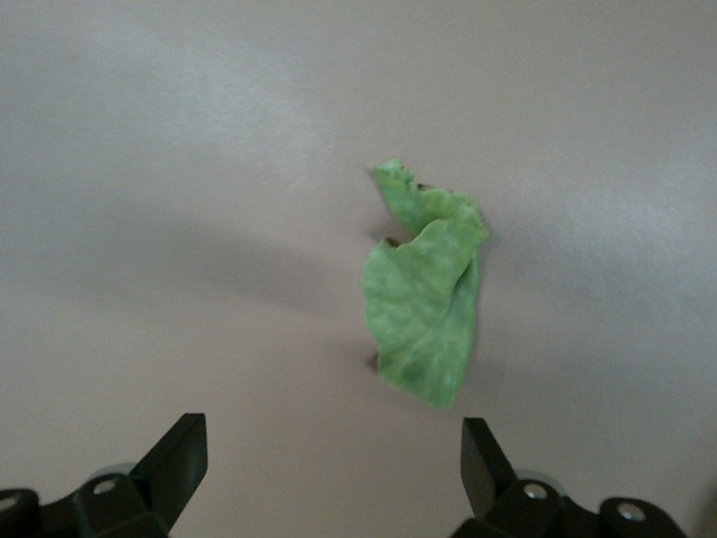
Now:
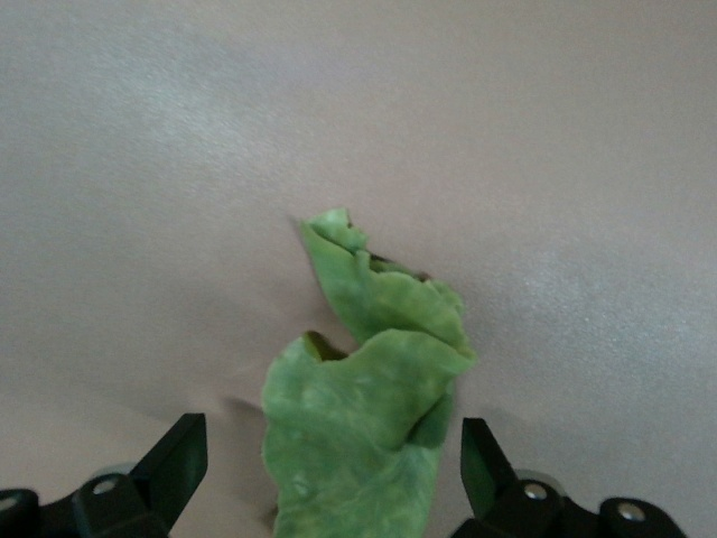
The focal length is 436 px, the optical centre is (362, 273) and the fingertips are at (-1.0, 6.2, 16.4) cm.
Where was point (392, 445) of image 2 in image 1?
[445, 295]
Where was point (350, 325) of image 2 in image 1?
[410, 229]
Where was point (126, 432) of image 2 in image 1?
[279, 321]
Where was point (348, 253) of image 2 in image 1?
[404, 183]
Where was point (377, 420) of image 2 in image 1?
[434, 279]
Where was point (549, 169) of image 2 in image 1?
[523, 114]
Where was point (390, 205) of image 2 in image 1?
[426, 151]
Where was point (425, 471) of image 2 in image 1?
[467, 310]
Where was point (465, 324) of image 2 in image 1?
[481, 219]
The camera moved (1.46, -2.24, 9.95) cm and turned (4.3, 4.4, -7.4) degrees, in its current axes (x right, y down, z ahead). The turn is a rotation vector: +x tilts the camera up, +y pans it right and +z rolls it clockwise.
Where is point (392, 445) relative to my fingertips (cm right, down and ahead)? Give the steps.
In image 1: (445, 295)
Lens distortion: small
Without the rotation = (445, 295) rotated by (-4.3, -4.4, 7.4) degrees = (406, 336)
Disparity in y = 336 − 445 = -109 px
Pixels from centre = 336 − 273 = 63 px
Depth = (focal length × move down − pixels from centre × move ahead) / disparity = (436 × (-2.24) − 63 × 9.95) / (-109) = (-976.64 − 626.85) / (-109) = -1603.49 / (-109) = 14.7 cm
Right of the camera = (x − centre x) × depth / focal length = (392 − 362) × 14.7 / 436 = 1.0 cm
Down from the camera = (y − centre y) × depth / focal length = (445 − 273) × 14.7 / 436 = 5.8 cm
From the fingertips = (right, down, depth) − fingertips = (1.0, 5.8, 14.7) − (-1.0, 6.2, 16.4) = (2.0, -0.4, -1.7) cm
Between the fingers? maybe
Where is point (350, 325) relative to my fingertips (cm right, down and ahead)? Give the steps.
In image 1: (410, 229)
Lens distortion: small
Without the rotation = (410, 229) rotated by (-4.3, -4.4, 7.4) degrees = (379, 266)
Disparity in y = 266 − 325 = -59 px
Pixels from centre = 266 − 273 = -7 px
Depth = (focal length × move down − pixels from centre × move ahead) / disparity = (436 × (-2.24) − (-7) × 9.95) / (-59) = (-976.64 − (-69.65)) / (-59) = -906.99 / (-59) = 15.4 cm
Right of the camera = (x − centre x) × depth / focal length = (350 − 362) × 15.4 / 436 = -0.4 cm
Down from the camera = (y − centre y) × depth / focal length = (325 − 273) × 15.4 / 436 = 1.8 cm
From the fingertips = (right, down, depth) − fingertips = (-0.4, 1.8, 15.4) − (-1.0, 6.2, 16.4) = (0.6, -4.4, -1.0) cm
Between the fingers? no
